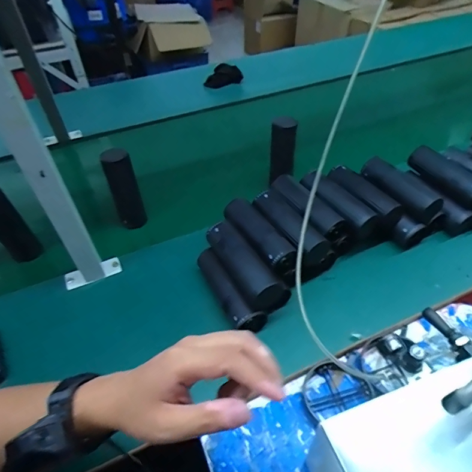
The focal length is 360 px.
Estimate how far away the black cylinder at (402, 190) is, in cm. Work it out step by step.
Edges: (369, 159), (436, 214)
Physical size ≈ 17.0 cm
Size in pixels = √((436 − 369)² + (214 − 159)²) = 87 px
Distance = focal length × physical size / size in pixels = 360 × 17.0 / 87 = 70.3 cm
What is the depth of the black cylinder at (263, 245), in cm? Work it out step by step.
Edges: (225, 206), (294, 275)
Physical size ≈ 16.5 cm
Size in pixels = √((294 − 225)² + (275 − 206)²) = 98 px
Distance = focal length × physical size / size in pixels = 360 × 16.5 / 98 = 60.6 cm
